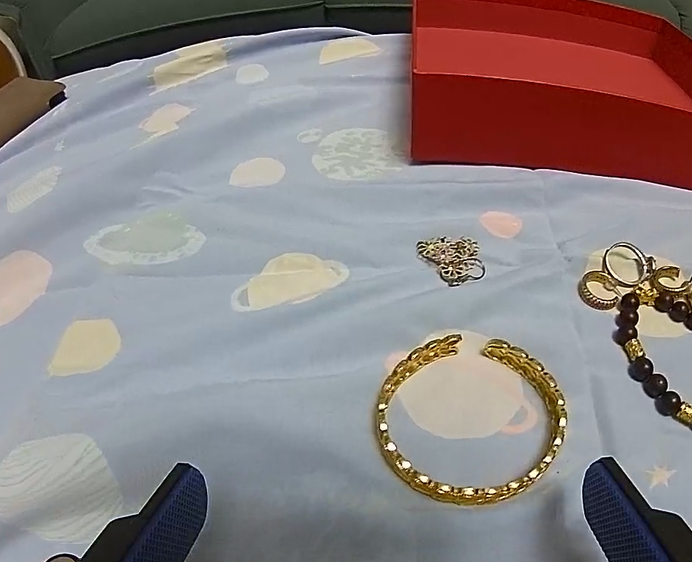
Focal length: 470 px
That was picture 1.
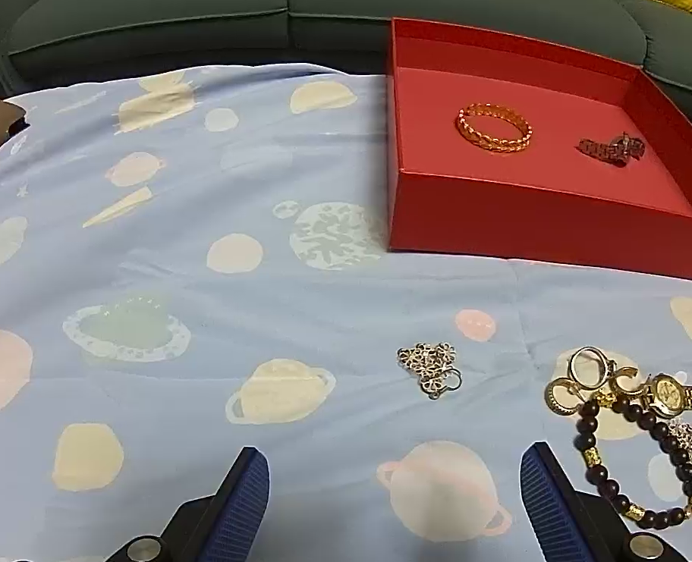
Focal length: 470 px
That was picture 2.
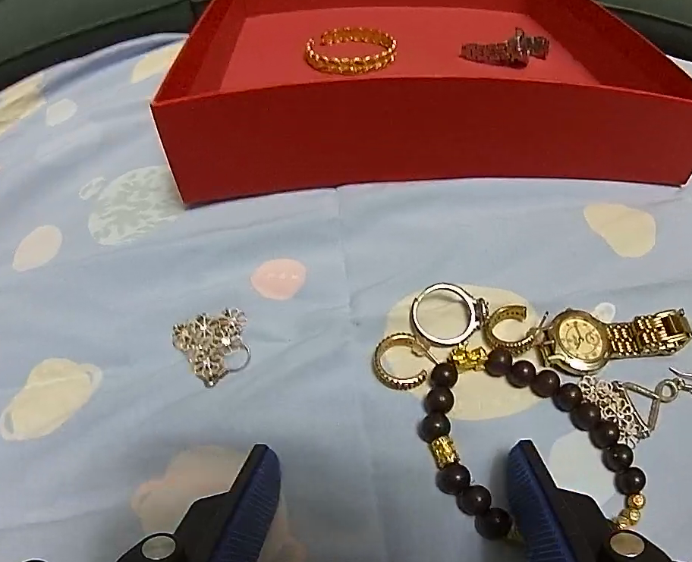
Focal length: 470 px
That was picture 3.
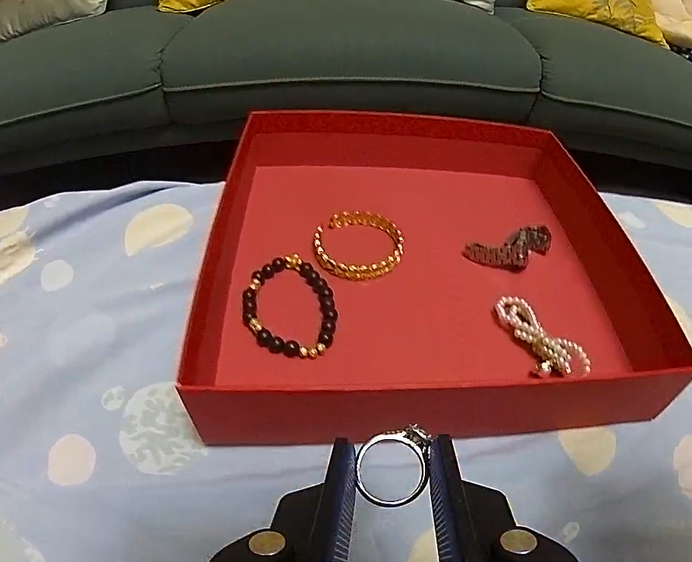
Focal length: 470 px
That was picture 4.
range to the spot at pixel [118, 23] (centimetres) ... 81.5
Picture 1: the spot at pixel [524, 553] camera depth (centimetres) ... 10.5
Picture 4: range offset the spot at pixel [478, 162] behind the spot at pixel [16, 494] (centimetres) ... 19.2
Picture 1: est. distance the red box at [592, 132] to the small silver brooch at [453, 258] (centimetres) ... 9.9
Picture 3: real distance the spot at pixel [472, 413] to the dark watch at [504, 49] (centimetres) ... 23.0
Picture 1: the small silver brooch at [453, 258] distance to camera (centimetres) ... 18.1
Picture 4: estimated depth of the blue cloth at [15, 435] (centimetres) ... 19.0
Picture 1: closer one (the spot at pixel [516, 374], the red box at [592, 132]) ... spot at pixel [516, 374]
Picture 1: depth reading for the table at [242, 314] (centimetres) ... 17.1
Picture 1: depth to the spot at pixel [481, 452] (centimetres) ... 12.7
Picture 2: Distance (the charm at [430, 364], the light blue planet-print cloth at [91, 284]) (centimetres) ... 17.4
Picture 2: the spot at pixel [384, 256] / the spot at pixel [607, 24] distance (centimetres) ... 84.3
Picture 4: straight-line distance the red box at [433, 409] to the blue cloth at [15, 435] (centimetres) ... 21.0
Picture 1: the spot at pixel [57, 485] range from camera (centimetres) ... 11.6
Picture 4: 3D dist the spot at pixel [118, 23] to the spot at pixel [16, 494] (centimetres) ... 97.9
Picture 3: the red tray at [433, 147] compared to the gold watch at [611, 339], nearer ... gold watch
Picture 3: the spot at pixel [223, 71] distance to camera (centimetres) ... 25.2
